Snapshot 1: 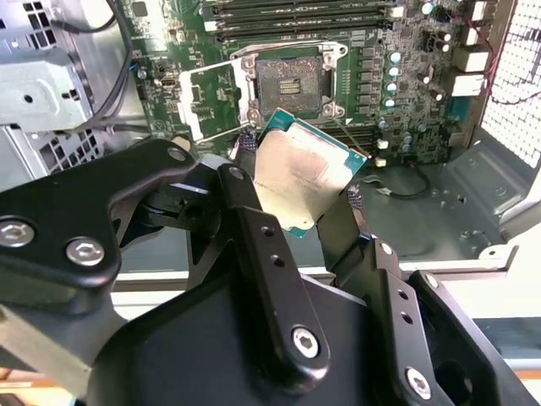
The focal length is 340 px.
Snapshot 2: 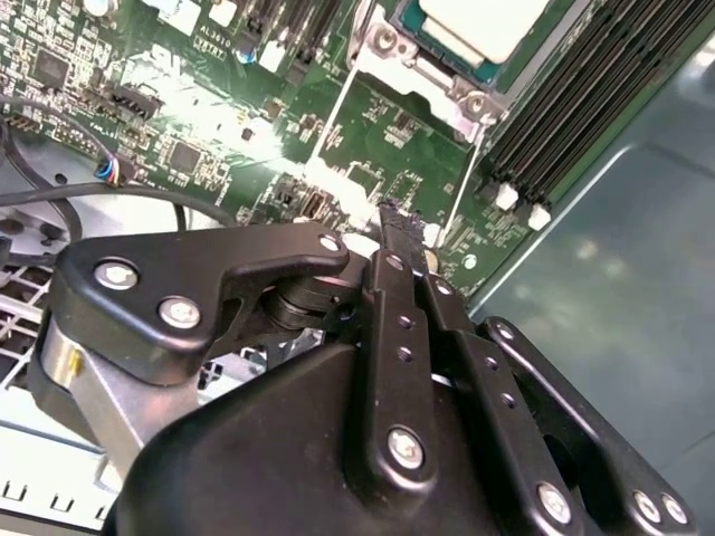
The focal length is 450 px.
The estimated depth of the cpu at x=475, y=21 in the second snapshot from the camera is 166 mm.
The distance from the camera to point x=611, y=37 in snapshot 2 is 177 mm.
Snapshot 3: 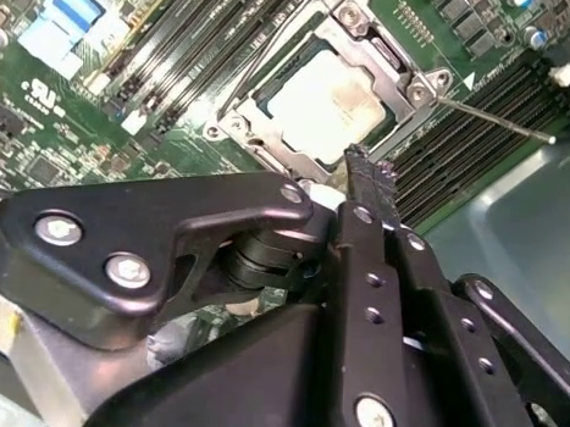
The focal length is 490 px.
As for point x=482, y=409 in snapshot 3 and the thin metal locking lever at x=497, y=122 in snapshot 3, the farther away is the thin metal locking lever at x=497, y=122 in snapshot 3.
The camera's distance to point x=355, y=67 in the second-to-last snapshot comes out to 165 mm.
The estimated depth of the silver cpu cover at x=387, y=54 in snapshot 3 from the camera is 206 mm.
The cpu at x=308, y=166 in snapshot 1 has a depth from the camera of 143 mm.
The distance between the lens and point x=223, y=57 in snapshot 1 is 296 mm.
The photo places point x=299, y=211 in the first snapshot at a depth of 155 mm.
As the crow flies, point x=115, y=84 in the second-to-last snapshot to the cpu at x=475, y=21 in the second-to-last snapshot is 144 mm.
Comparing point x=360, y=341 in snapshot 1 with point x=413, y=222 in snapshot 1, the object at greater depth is point x=413, y=222 in snapshot 1.
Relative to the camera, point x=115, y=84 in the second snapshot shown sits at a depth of 178 mm.
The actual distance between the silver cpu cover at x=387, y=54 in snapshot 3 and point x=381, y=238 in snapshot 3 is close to 121 mm.
